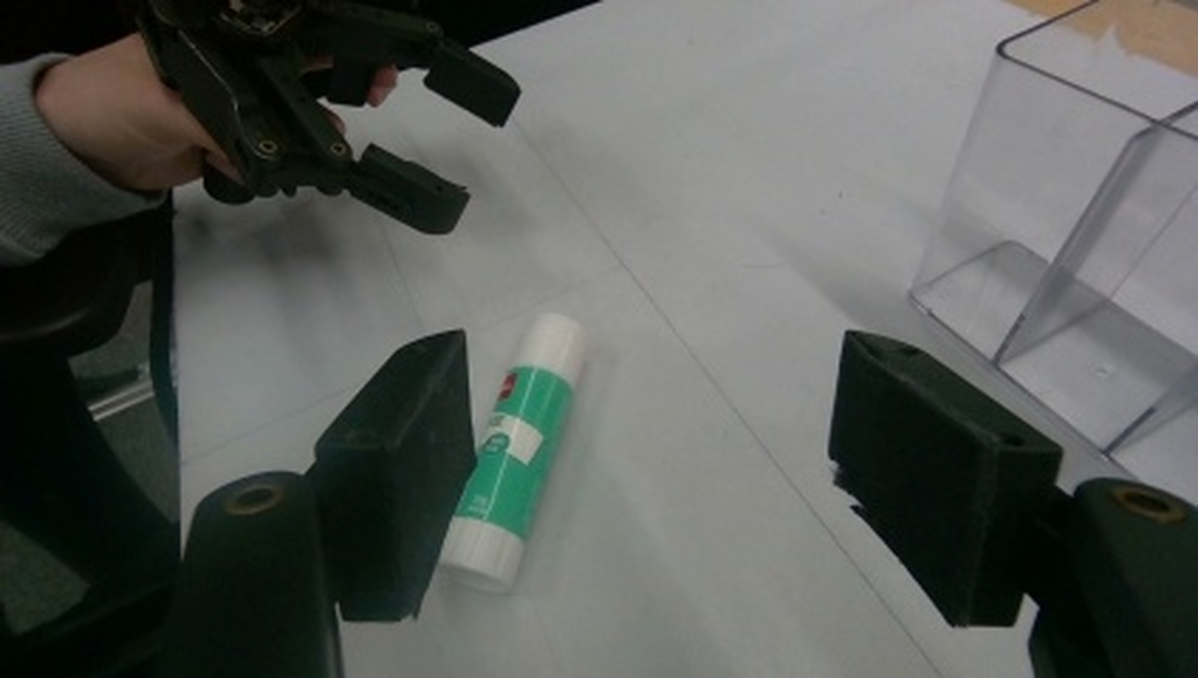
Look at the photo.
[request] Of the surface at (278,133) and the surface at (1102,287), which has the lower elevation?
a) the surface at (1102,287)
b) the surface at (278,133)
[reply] a)
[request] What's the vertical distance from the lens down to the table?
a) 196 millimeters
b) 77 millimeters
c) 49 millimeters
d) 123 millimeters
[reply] a)
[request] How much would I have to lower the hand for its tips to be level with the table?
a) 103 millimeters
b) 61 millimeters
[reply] a)
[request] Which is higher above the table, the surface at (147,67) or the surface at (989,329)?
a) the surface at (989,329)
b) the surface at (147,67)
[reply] b)
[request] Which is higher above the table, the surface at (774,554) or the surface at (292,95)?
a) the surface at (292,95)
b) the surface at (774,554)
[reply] a)
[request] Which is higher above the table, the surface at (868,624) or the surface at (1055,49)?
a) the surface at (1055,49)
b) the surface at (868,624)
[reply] a)
